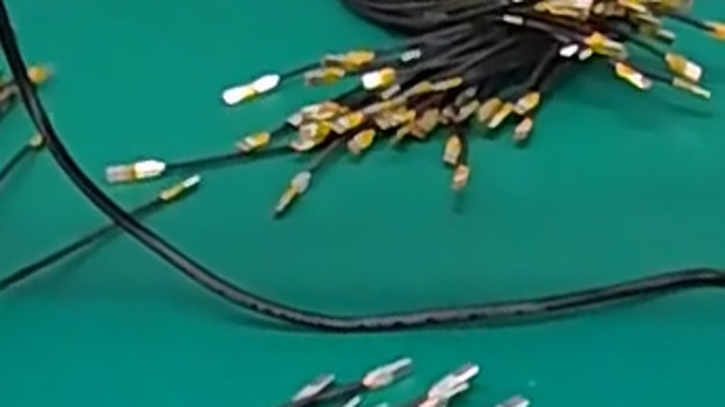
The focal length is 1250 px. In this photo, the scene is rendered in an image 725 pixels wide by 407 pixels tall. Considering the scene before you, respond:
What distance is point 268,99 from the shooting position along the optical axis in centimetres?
80.0

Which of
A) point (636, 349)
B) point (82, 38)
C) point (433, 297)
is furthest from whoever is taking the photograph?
point (82, 38)

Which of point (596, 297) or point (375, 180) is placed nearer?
point (596, 297)

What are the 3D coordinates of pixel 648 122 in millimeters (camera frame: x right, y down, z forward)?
(170, -48, 734)

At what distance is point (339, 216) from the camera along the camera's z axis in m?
0.68

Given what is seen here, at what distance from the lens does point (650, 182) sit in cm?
69.7

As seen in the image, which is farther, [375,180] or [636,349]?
[375,180]

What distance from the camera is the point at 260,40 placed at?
3.378 ft

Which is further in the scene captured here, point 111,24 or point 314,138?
point 111,24

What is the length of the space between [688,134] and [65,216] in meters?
0.36

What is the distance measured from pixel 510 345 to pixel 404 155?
19.3cm

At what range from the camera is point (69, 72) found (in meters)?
0.94

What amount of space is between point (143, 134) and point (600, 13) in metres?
0.39

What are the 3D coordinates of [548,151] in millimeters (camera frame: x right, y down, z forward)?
(108, -30, 721)

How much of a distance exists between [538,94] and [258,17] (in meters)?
0.34

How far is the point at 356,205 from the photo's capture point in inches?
26.96

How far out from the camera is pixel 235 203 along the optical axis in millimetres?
691

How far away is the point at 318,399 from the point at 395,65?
283 millimetres

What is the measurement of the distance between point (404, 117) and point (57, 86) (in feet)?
1.01

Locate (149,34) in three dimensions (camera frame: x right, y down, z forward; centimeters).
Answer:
(-16.4, -13.1, 97.9)

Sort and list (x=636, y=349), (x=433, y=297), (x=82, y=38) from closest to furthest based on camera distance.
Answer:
(x=636, y=349) → (x=433, y=297) → (x=82, y=38)

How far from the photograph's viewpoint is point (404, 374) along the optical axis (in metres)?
0.55

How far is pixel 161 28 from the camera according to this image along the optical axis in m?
0.98
